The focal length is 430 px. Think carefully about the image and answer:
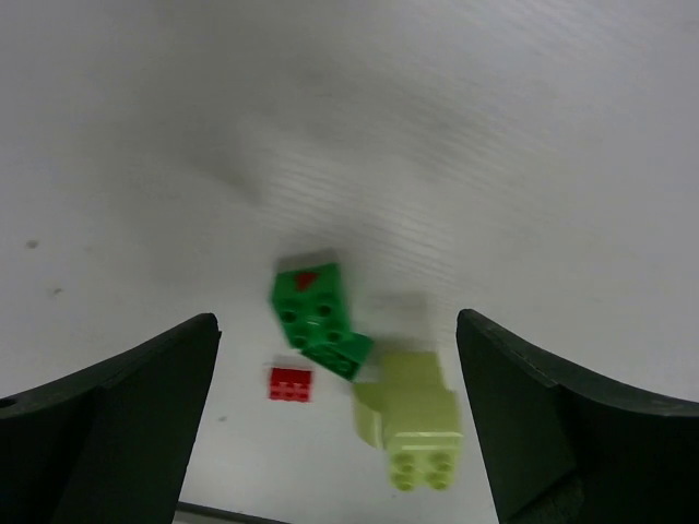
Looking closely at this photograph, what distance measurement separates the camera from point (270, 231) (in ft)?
0.626

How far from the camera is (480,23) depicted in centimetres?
14.4

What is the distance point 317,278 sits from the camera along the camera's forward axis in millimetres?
194

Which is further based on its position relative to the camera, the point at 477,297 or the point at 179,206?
the point at 477,297

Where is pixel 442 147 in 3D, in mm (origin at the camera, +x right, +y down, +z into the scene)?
(36, -46, 170)

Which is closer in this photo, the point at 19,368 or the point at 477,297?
the point at 477,297

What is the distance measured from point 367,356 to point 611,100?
16.2 centimetres

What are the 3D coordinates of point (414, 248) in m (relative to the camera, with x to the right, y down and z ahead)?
(0.029, -0.008, 0.198)

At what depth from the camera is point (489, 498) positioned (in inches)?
13.34

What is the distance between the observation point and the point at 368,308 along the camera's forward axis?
0.717 ft

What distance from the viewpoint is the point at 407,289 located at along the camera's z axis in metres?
0.212

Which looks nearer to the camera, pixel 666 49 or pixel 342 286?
pixel 666 49

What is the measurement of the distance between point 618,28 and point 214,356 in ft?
0.584

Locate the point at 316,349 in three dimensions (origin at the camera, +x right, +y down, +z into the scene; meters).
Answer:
(-0.018, 0.042, 0.214)

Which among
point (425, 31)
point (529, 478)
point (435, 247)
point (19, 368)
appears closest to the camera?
point (529, 478)

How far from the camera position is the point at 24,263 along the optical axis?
7.78 inches

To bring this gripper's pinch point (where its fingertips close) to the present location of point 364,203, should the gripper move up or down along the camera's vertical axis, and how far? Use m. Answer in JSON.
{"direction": "up", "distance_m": 0.045}

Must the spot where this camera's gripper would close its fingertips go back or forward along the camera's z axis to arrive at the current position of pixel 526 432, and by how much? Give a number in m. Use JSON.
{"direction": "back", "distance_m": 0.060}

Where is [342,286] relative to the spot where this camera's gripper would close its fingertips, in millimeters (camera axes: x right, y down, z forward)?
(1, -9, 54)

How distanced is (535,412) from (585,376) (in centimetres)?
1.3

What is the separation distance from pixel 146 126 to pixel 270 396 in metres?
0.151

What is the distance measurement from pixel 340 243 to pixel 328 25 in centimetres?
8.8

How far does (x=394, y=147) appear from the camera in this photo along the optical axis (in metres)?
0.170

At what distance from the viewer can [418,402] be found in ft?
0.644

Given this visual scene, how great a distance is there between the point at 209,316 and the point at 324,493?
0.246 meters

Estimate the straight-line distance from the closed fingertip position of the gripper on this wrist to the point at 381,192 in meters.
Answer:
0.062

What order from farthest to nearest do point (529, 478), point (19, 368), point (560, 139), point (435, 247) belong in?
point (19, 368), point (435, 247), point (560, 139), point (529, 478)
